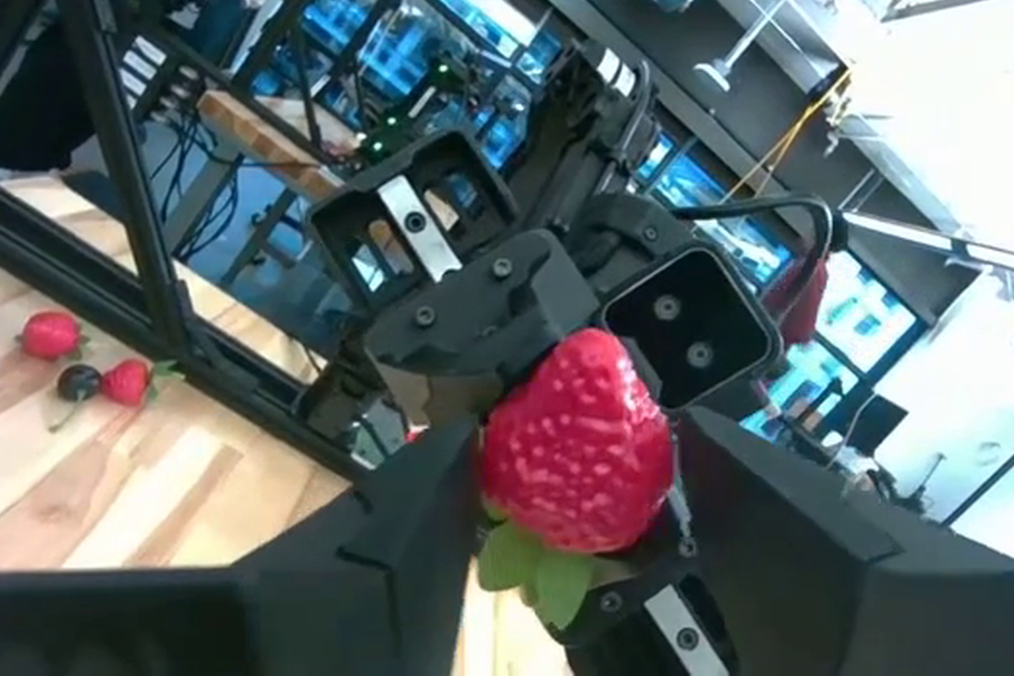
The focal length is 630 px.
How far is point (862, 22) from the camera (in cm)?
356.1
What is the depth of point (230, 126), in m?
1.445
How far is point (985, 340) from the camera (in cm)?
437.2
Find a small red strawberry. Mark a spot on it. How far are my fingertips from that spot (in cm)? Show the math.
Where the fingertips would meet: at (596, 430), depth ≈ 10.9 cm
Small red strawberry: at (51, 338), depth ≈ 42.8 cm
Forward = object depth - fingertip depth = 42.8 - 10.9 = 31.9 cm
Right of the fingertips ≈ -34.4 cm
Down from the fingertips ≈ -0.7 cm
Total distance = sqrt(forward^2 + right^2 + down^2) = sqrt(31.9^2 + (-34.4)^2 + (-0.7)^2) = 46.9 cm
